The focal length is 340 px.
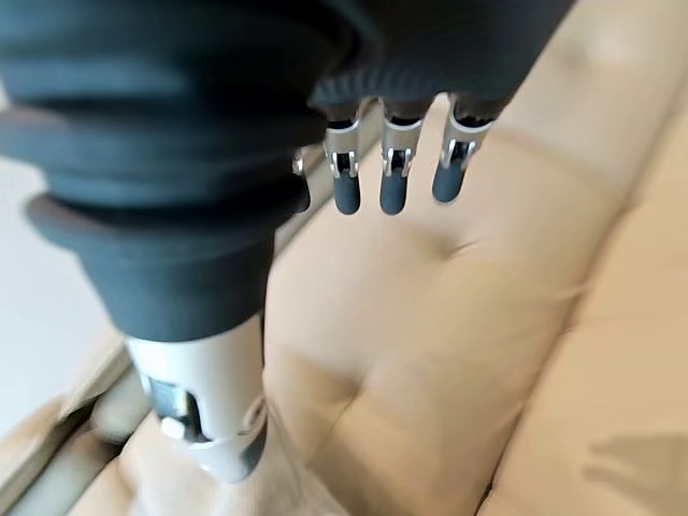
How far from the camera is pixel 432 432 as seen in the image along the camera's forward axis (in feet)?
1.333

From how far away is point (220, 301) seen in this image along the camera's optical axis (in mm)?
67

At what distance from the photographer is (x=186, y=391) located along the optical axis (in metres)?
0.085

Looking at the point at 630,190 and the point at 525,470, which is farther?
the point at 630,190

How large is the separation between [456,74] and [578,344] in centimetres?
48.7

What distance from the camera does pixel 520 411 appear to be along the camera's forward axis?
0.413 metres

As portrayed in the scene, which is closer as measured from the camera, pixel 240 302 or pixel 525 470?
pixel 240 302

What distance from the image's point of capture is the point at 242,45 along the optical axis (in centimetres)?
4.4

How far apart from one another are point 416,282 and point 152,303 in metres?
0.452

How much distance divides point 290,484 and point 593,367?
37.7cm

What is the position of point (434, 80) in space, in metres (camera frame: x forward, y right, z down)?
(0.071, 0.022, -0.041)

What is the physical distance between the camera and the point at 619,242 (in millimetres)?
490

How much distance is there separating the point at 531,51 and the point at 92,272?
9.2cm

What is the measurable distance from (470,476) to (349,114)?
0.420 metres

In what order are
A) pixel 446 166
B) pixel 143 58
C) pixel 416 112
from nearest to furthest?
pixel 143 58 < pixel 416 112 < pixel 446 166

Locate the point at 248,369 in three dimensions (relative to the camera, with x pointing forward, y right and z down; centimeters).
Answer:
(8.8, -2.1, 2.4)

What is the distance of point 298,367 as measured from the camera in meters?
0.456

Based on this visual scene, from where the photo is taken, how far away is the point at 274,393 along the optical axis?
17.55 inches

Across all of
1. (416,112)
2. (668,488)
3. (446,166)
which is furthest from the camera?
(668,488)

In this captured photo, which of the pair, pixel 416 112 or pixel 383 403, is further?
pixel 383 403

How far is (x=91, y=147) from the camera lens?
4.3 cm

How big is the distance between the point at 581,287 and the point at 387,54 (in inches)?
20.91

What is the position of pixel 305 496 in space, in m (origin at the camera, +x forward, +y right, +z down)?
(0.241, -0.017, 0.156)
